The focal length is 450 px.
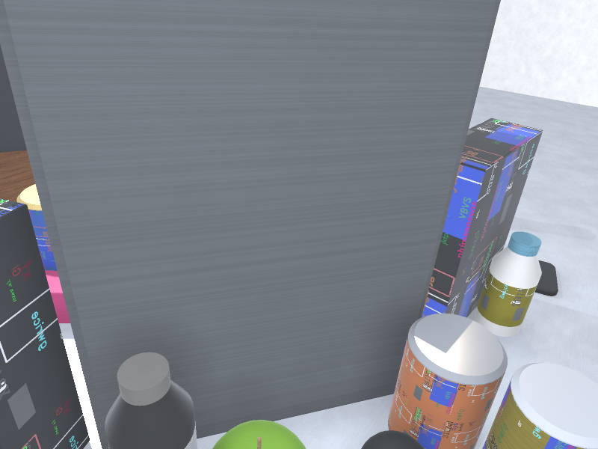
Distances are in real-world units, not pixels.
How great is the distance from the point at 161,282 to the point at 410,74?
0.206 metres

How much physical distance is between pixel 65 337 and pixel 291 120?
365 mm

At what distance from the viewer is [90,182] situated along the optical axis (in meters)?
0.252

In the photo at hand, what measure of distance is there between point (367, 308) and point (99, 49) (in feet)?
0.860

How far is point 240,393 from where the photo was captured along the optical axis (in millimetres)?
373

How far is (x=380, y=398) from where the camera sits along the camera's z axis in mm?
432

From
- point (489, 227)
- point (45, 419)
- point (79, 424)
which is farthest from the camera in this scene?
point (489, 227)

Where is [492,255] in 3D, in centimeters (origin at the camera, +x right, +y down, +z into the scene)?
(22.1, 3.6, 51.9)

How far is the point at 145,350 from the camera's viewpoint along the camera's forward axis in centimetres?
32.2

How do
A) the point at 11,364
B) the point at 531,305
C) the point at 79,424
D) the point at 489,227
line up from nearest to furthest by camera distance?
1. the point at 11,364
2. the point at 79,424
3. the point at 489,227
4. the point at 531,305

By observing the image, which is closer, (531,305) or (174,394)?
(174,394)

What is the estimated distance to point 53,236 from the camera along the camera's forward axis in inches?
10.43

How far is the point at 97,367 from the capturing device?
317 mm

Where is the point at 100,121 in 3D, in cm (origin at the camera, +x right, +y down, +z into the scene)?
(-10.4, -5.4, 23.8)

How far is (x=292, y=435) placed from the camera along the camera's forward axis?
1.062 ft

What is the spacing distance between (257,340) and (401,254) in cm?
12.9

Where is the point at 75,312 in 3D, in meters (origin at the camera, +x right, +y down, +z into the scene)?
(-0.145, 0.057, 0.294)

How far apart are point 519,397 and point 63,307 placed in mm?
437

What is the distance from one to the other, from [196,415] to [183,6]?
0.303 meters

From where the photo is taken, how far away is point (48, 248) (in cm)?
51.8

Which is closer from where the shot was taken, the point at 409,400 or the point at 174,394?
the point at 174,394

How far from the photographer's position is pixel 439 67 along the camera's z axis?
0.281 metres

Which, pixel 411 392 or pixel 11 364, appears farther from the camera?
pixel 411 392
